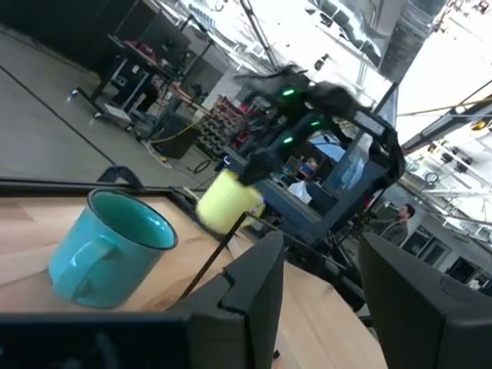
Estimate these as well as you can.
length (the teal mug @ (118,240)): 0.14 m
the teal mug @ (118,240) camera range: 0.33 m
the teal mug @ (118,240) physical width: 0.09 m
